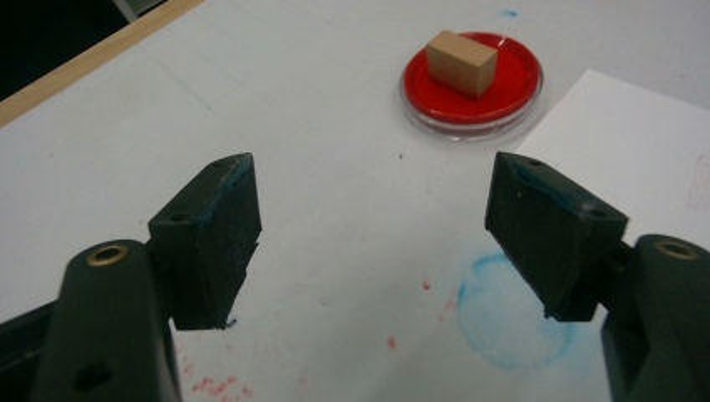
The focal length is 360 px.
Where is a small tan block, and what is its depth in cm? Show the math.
Pixel: (463, 59)
Endpoints: (427, 50), (493, 77)
Size in pixels = sqrt((493 - 427)**2 + (77 - 50)**2) = 71 px
Real size ~ 3.9 cm
Depth = focal length * real size / size in pixels = 360 * 3.9 / 71 = 19.8 cm
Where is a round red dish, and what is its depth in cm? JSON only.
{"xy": [434, 99], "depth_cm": 20.6}
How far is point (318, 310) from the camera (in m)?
0.168
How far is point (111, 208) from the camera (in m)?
0.233
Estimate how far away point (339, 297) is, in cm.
17.0
